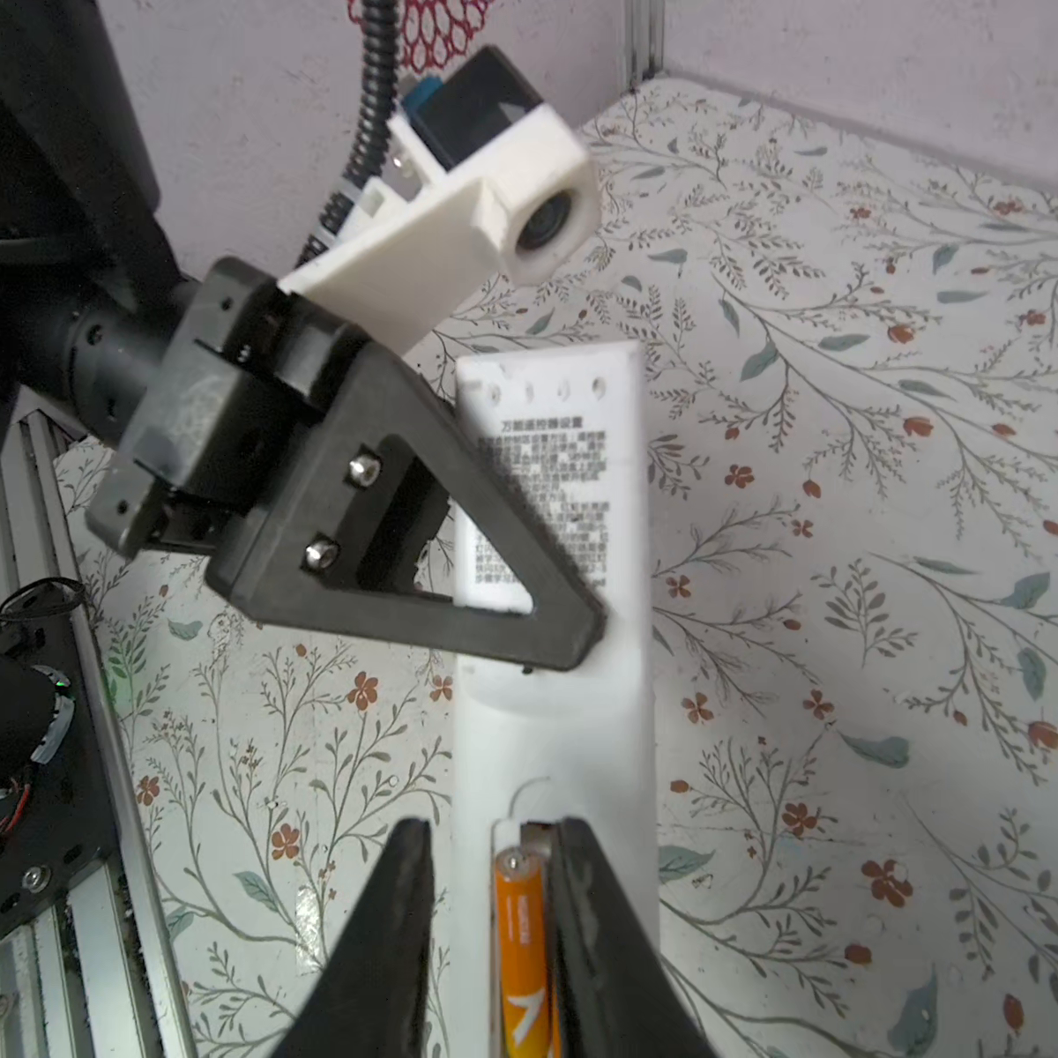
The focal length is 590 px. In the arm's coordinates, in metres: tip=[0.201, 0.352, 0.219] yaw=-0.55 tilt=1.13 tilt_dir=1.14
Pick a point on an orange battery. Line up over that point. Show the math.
Orange battery: pixel (513, 890)
Where the gripper would land: (601, 939)
Gap right in the picture ≈ 0.006 m, ignoring height (the point only appears left of the landing spot because of the viewpoint)
Gap up in the picture ≈ -0.006 m, ignoring height (the point only appears above the landing spot because of the viewpoint)
Picture right, in the arm's axes = (cos(yaw), sin(yaw)) = (cos(-0.55), sin(-0.55)) = (0.853, -0.523)
Picture up, in the arm's axes = (-sin(yaw), cos(yaw)) = (0.523, 0.853)
Move = gap right * picture right + gap up * picture up = 0.006 * (0.853, -0.523) + (-0.006) * (0.523, 0.853) = (0.002, -0.008) m
Target = tip + move = (0.201, 0.352) + (0.002, -0.008) = (0.203, 0.344) m
Distance to move = sqrt(0.002^2 + (-0.008)^2) = 0.008 m
Lined up already (within 0.02 m)? 0.008 < 0.02, so yes
